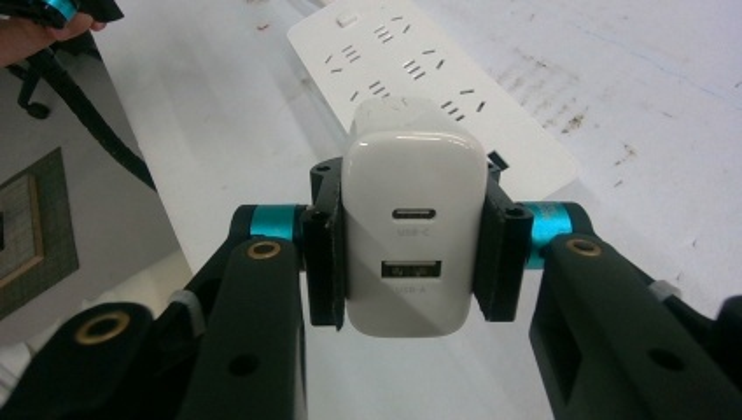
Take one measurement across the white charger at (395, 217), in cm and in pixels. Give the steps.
Real span ≈ 3.2 cm
Edge pixels: (347, 217), (480, 217)
Apparent span = 480 - 347 = 133 px
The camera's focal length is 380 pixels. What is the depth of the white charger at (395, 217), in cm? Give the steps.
Distance = focal length * real span / apparent span = 380 * 3.2 / 133 = 9.1 cm
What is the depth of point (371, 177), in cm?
8.7
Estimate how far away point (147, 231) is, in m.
1.23
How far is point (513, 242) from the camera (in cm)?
8.1
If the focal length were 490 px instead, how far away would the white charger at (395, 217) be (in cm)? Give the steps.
Distance = focal length * real span / apparent span = 490 * 3.2 / 133 = 11.8 cm
